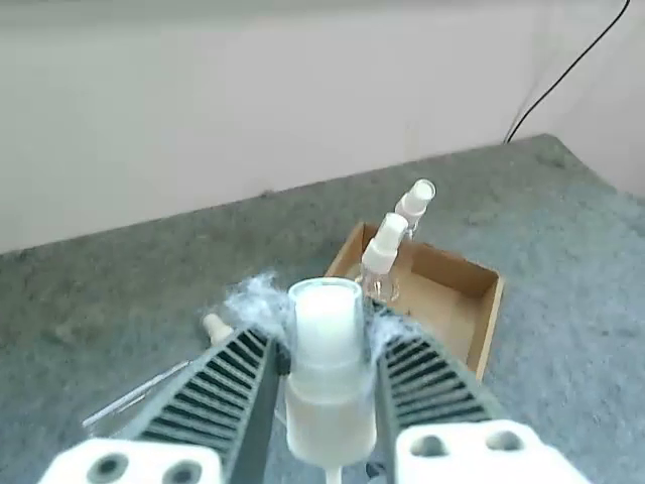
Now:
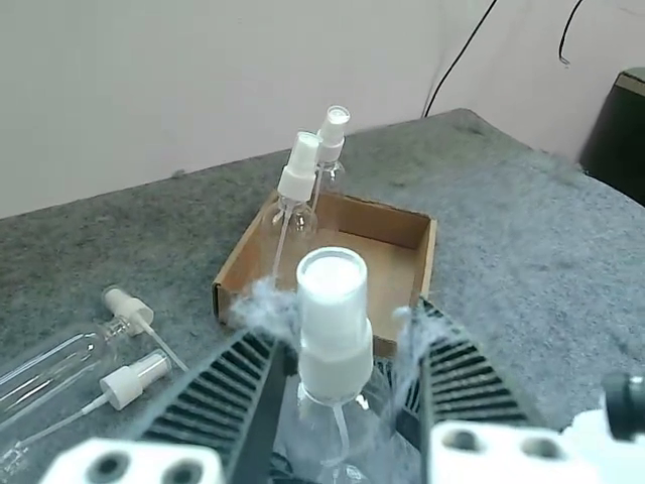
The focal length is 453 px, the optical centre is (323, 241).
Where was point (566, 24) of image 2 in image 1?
out of view
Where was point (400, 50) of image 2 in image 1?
[493, 82]
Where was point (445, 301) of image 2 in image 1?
[501, 359]
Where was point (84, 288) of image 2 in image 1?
[185, 306]
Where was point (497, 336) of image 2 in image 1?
[547, 403]
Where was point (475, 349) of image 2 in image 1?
on the gripper
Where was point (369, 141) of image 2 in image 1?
[448, 168]
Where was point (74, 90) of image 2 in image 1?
[188, 127]
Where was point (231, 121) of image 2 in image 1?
[319, 149]
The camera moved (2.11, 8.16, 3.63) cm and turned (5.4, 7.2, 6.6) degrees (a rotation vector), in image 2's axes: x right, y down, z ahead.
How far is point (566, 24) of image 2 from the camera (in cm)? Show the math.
In image 1: out of view, so can't triangulate
Depth by eye ≈ 78.5 cm
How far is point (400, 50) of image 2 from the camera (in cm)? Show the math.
In image 1: (493, 82)
Lens distortion: small
Corrected for the turn = (493, 82) rotated by (-5.4, -7.2, -6.6) degrees = (411, 119)
Parallax in y = 119 - 50 = 69 px
Pixels from centre = 119 - 241 = -122 px
Depth = (focal length * move down - pixels from centre * move ahead) / parallax = (453 * 8.16 - (-122) * 3.63) / 69 = (3696.48 - (-442.86)) / 69 = 4139.34 / 69 = 60.0 cm
